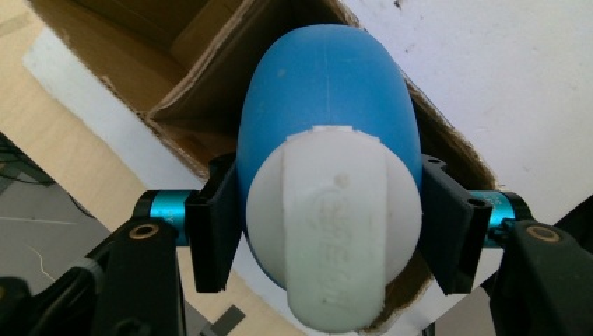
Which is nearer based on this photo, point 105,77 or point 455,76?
point 105,77

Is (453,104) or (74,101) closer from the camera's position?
(453,104)

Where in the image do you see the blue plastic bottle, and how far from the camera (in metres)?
(336, 231), 0.060 metres

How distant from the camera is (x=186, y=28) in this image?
28.9cm

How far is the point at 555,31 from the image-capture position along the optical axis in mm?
265

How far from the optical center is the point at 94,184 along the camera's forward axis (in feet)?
1.052

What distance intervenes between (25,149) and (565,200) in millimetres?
553

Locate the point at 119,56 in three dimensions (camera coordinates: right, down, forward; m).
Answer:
(-0.098, -0.062, 0.168)

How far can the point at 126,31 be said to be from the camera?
0.226 metres

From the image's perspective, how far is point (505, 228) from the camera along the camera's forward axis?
0.076 meters

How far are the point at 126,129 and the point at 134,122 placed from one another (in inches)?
0.47

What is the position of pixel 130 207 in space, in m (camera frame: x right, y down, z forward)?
(-0.174, 0.043, 0.320)

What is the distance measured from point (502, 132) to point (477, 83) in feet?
0.168

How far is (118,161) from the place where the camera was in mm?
316

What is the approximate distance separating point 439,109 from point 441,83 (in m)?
0.024

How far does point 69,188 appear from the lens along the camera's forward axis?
0.323 m

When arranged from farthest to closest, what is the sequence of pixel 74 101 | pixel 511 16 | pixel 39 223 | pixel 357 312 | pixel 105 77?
pixel 39 223 → pixel 74 101 → pixel 511 16 → pixel 105 77 → pixel 357 312

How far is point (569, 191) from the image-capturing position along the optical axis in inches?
11.05
